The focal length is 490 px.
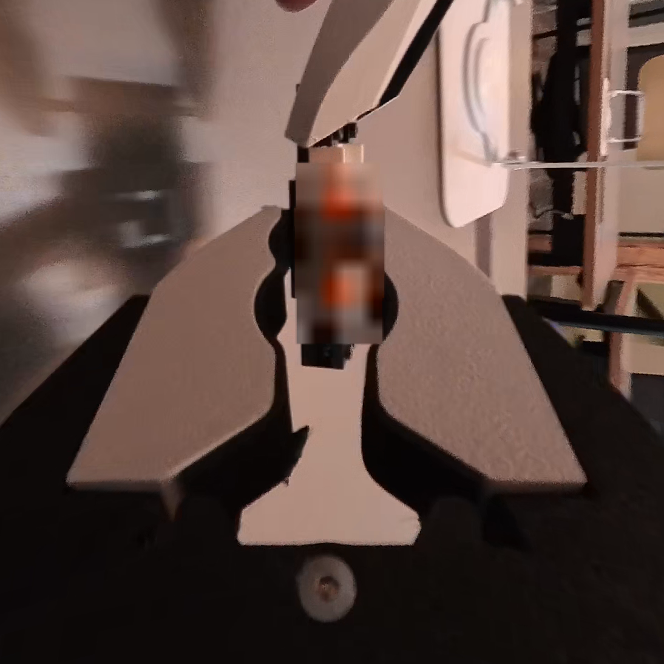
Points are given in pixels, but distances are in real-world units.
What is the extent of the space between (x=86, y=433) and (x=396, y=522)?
31.3 centimetres

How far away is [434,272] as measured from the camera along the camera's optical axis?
0.330 feet

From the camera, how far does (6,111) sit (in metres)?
0.111

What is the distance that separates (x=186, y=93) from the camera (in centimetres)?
15.2

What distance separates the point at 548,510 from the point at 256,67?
17.6cm

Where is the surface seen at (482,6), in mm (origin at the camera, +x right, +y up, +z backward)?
(121, 263, -353)

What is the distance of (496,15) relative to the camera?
1.238 ft

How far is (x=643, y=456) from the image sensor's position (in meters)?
0.071

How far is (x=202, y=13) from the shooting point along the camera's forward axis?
15.0 centimetres

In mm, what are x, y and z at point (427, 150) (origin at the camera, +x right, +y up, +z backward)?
(65, 126, -316)

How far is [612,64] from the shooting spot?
4.876 feet

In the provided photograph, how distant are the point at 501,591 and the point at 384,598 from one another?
12 mm

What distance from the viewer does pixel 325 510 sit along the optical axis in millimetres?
274

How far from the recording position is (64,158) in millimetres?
125

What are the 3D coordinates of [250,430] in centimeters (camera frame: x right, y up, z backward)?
(-1.2, -1.3, -7.3)

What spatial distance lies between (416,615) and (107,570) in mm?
32
